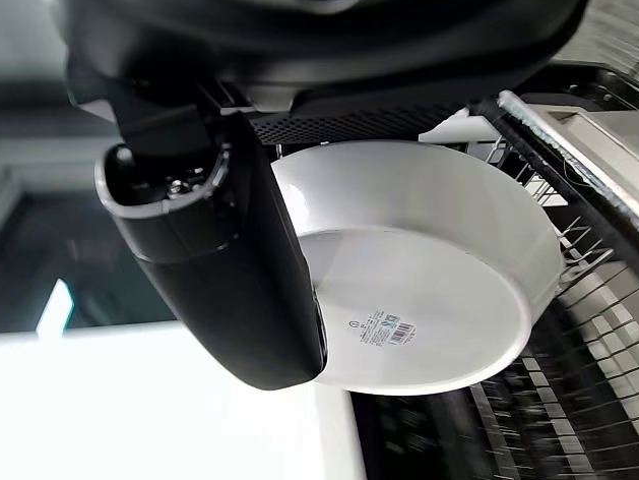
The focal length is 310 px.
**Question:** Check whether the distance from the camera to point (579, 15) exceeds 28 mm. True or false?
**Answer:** true

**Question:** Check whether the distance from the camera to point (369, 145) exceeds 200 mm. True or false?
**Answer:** false

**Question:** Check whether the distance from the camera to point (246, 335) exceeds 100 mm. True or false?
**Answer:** false

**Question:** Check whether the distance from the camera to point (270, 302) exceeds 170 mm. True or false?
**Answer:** false

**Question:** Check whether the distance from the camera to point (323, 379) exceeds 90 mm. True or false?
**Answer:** true

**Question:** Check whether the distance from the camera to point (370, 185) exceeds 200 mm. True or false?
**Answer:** false

